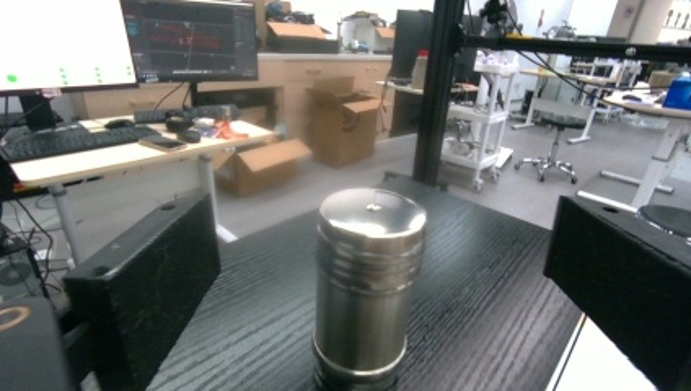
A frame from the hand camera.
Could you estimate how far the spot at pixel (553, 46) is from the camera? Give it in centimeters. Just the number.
103.0

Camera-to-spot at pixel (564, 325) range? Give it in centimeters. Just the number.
19.6

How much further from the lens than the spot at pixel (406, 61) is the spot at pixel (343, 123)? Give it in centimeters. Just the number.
57.3

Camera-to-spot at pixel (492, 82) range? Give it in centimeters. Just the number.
239.7

